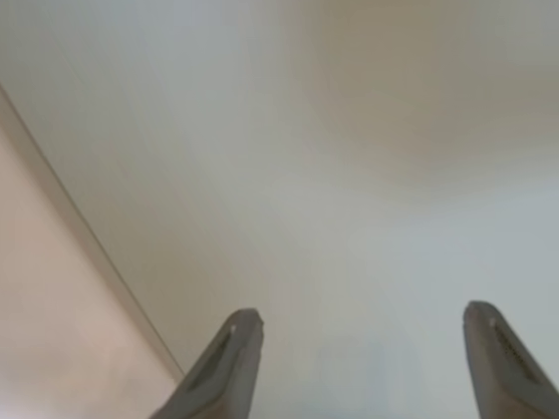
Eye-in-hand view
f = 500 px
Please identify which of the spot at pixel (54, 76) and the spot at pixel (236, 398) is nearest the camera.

the spot at pixel (236, 398)

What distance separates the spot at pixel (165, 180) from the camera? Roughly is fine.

9in

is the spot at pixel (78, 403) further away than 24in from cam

no

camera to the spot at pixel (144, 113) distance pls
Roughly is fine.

8in

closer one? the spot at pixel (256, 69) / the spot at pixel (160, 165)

the spot at pixel (256, 69)

